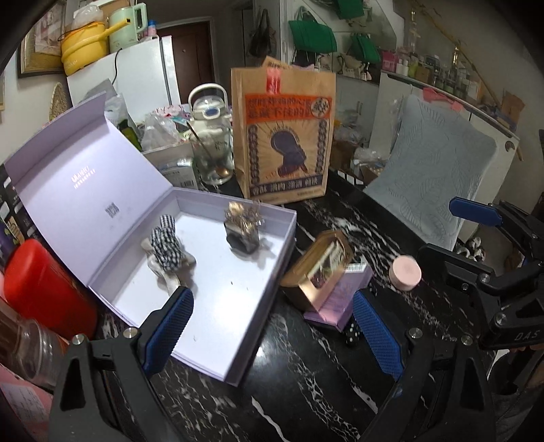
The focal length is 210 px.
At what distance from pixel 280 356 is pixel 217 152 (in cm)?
41.9

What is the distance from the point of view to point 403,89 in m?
1.049

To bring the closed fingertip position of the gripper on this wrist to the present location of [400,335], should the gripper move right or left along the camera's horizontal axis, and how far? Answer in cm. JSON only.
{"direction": "right", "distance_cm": 5.4}

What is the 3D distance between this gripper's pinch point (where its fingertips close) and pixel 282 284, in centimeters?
10.1

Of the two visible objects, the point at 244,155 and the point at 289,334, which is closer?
the point at 289,334

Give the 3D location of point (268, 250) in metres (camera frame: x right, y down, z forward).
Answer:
(-0.003, 0.029, 0.304)

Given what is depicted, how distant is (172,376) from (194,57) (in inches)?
159.57

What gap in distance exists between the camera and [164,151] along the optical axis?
349mm

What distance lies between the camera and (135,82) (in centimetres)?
58.4

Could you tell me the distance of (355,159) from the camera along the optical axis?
1.529 metres

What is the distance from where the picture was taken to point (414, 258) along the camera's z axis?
0.286m

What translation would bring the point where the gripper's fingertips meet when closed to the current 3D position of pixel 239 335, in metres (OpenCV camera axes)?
(-0.037, 0.087, 0.088)

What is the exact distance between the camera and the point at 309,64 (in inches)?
55.82

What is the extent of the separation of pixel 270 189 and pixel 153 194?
19.9 cm

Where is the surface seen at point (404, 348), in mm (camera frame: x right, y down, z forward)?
(51, 46, 59)

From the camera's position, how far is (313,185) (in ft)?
1.220

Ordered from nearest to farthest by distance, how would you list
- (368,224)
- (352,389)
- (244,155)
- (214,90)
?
(352,389)
(244,155)
(368,224)
(214,90)

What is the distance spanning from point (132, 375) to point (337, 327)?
189 mm

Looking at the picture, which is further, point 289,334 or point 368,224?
point 368,224

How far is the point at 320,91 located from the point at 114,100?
496mm

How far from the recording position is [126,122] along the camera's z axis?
0.416 meters

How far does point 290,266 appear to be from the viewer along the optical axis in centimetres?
28.6

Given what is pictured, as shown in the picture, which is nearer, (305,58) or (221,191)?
(221,191)

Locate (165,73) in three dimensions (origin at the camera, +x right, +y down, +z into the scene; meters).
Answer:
(-0.474, -0.698, 0.645)

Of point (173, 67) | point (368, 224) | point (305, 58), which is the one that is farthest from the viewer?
point (305, 58)

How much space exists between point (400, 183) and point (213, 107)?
2.396 ft

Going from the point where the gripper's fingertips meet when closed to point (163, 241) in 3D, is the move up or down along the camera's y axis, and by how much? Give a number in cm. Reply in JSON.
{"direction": "up", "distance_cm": 2.1}
